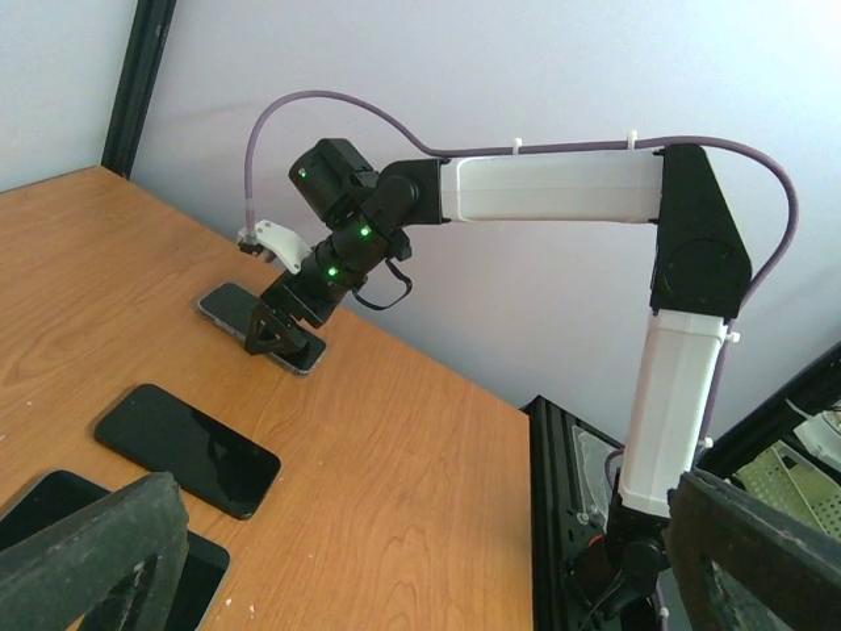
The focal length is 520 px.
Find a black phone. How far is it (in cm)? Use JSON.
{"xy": [150, 427], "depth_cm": 43.4}
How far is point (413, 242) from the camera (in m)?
0.736
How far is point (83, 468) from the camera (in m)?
0.388
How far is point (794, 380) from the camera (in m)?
0.732
